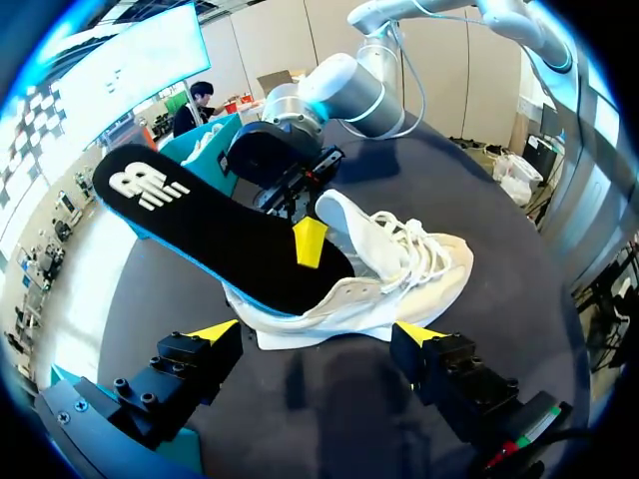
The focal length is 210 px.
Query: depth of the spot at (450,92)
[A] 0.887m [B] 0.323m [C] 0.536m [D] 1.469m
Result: [D] 1.469m
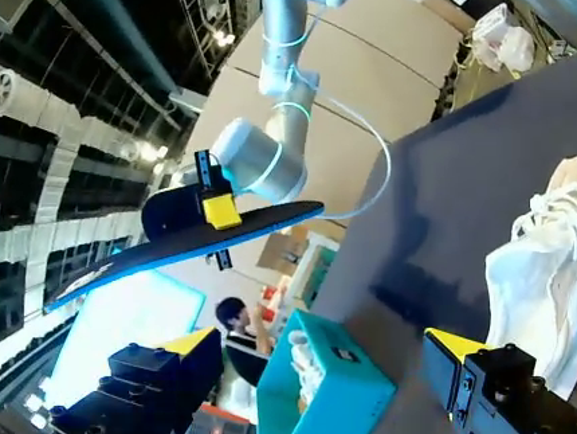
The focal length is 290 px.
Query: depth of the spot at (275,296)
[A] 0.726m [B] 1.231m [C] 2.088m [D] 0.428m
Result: [C] 2.088m
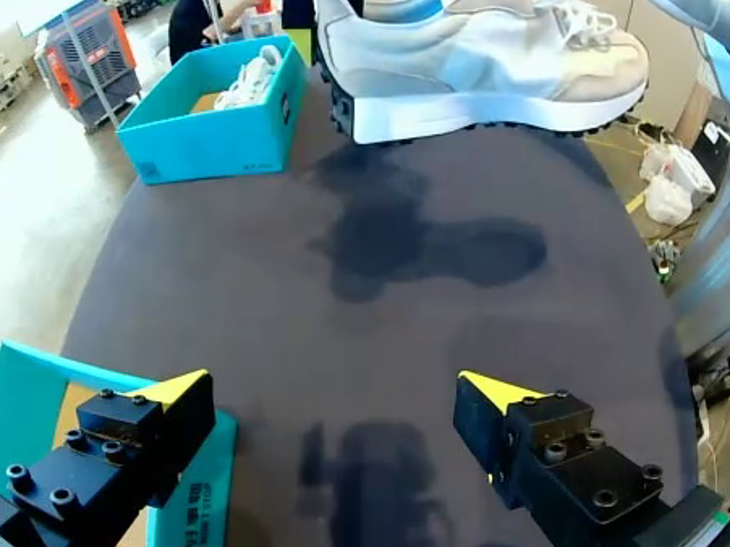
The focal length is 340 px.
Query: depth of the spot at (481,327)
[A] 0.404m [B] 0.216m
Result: [A] 0.404m
